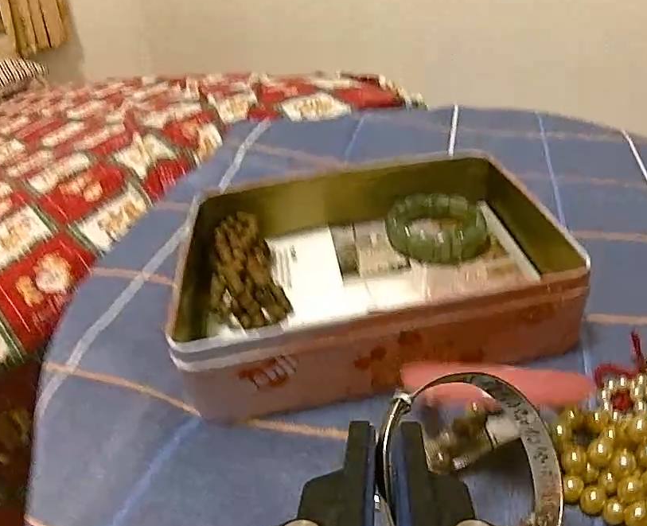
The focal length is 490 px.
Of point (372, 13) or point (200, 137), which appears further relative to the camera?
point (372, 13)

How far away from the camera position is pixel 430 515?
3.17 inches

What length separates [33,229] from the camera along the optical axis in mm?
425

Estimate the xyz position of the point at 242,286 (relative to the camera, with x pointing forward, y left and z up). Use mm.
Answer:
(269, 45, -12)

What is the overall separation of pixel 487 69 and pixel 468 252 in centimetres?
131.9

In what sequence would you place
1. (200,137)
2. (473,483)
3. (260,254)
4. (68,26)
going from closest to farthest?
1. (473,483)
2. (260,254)
3. (200,137)
4. (68,26)

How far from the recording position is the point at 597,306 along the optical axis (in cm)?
25.1

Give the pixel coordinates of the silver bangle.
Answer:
(530, 436)

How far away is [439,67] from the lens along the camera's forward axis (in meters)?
1.49

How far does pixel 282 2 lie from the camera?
5.597 ft

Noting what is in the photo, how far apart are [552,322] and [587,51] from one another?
1310 millimetres

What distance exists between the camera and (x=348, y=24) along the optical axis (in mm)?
1599

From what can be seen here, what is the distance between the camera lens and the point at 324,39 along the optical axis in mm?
1695

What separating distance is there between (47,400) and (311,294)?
16.8 cm

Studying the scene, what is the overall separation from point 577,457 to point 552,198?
0.24 m

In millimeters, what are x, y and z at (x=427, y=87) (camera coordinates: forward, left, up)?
(1557, -338, 601)

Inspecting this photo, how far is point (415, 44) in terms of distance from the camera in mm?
1497

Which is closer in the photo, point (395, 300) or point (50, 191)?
point (395, 300)
